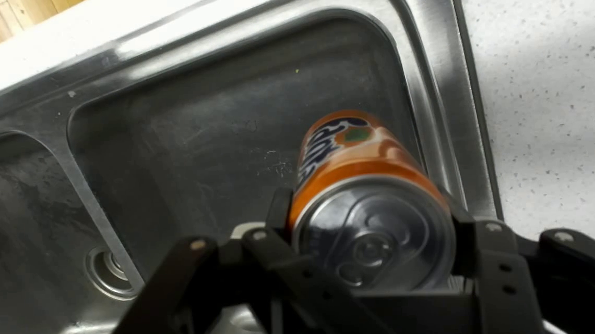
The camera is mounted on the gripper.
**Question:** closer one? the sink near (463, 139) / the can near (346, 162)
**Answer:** the can

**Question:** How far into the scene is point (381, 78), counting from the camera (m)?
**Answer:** about 0.408 m

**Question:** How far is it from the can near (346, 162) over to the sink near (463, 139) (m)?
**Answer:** about 0.202 m

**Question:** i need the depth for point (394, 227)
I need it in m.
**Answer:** about 0.135 m

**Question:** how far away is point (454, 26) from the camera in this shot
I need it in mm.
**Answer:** about 277 mm

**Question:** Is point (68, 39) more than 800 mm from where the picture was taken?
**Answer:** no

